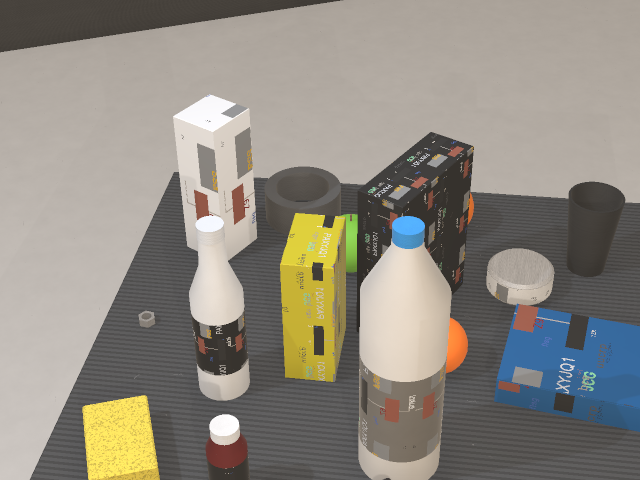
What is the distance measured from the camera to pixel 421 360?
1.022 meters

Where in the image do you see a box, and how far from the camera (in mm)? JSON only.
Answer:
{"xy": [314, 296], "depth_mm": 1183}

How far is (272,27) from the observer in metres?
4.120

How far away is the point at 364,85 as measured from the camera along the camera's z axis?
373.0cm

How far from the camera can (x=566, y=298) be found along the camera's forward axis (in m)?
1.375

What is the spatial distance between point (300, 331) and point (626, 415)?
0.375 m

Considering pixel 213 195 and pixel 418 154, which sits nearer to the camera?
pixel 418 154

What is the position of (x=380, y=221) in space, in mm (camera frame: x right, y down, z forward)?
(69, -21, 1205)

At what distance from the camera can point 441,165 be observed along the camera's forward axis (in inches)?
48.84

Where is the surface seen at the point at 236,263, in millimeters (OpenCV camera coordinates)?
(-113, 32, 1445)

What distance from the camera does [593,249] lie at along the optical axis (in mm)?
1377

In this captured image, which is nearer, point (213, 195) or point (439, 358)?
point (439, 358)

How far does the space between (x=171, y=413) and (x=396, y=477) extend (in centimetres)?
27.6

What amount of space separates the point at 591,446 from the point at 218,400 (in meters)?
0.424

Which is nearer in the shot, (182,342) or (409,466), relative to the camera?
(409,466)

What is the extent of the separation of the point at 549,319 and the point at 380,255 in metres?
0.229

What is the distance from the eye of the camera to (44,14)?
3.954 meters

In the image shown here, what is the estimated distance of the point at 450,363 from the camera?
123.2 centimetres
